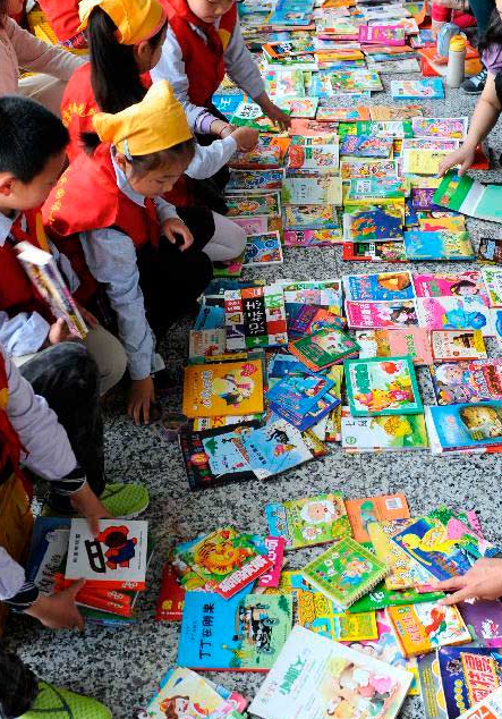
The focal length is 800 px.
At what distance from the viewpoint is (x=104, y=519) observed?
1862 mm

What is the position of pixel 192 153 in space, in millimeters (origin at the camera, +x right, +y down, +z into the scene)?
(-151, -528, 2034)

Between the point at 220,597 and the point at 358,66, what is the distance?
2.66 m

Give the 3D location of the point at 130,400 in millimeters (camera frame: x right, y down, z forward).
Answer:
(-332, 114, 2246)

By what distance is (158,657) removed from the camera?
1738 millimetres

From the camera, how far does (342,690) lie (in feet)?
5.32

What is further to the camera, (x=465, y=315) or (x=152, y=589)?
(x=465, y=315)

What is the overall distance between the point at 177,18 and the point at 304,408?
4.51 feet

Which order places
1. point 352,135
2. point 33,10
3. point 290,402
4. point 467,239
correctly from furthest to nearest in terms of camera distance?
point 33,10 > point 352,135 > point 467,239 > point 290,402

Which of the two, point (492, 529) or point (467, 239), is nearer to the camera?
point (492, 529)

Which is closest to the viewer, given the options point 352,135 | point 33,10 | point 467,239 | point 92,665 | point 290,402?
point 92,665

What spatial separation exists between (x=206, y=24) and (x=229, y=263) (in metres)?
0.81

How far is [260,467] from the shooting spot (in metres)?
2.07

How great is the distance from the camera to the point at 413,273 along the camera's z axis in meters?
2.54

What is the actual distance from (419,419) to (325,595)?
0.58 m

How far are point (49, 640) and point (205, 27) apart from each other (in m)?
1.95

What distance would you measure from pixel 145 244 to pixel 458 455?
103 centimetres

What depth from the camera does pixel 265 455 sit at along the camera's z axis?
2098 mm

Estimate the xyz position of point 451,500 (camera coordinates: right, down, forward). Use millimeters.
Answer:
(489, 343, 1944)

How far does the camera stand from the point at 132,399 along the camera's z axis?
88.2 inches

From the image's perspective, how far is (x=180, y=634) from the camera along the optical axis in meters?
1.75

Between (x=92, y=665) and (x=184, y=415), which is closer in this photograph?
(x=92, y=665)

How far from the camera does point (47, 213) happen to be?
82.4 inches
